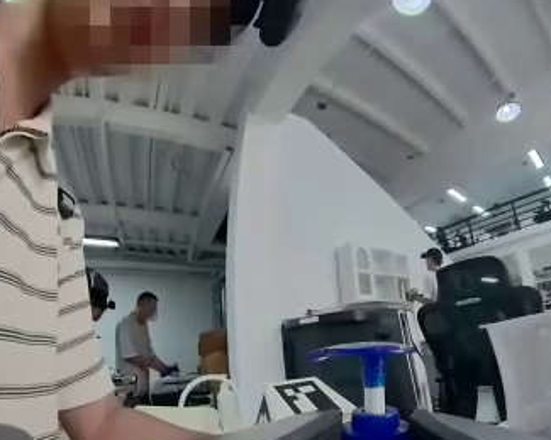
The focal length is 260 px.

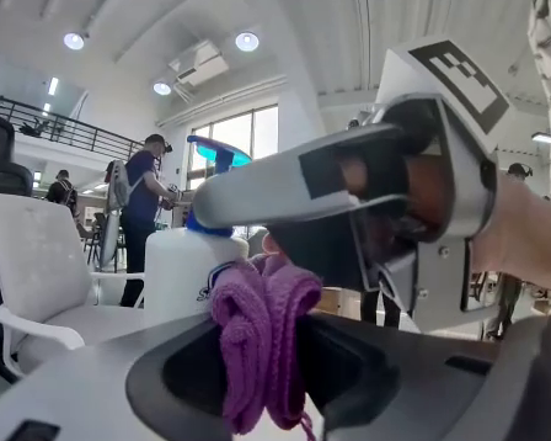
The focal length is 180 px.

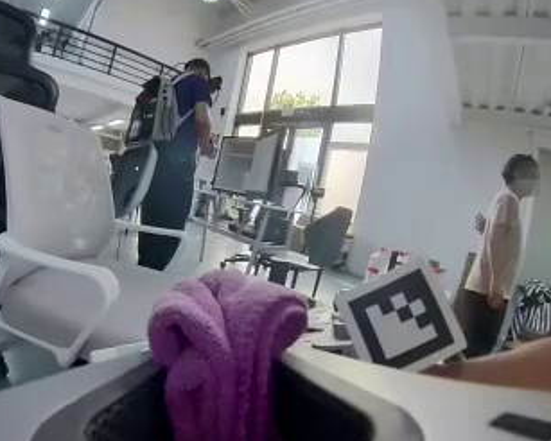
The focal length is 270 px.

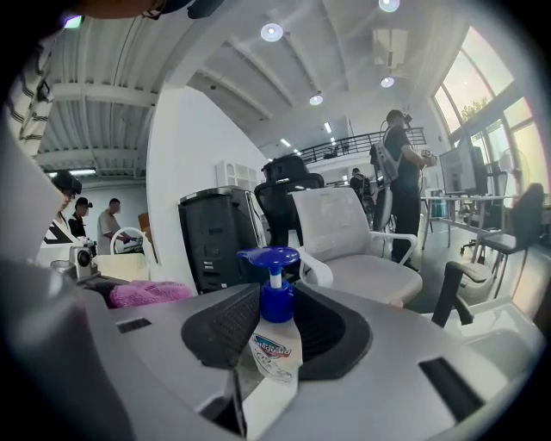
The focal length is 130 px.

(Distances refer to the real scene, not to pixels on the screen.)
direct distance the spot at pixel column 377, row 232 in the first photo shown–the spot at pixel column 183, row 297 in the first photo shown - 3.19 metres.
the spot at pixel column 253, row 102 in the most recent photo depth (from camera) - 4.39 metres.
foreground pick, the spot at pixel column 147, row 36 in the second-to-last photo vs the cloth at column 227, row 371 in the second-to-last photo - The cloth at column 227, row 371 in the second-to-last photo.
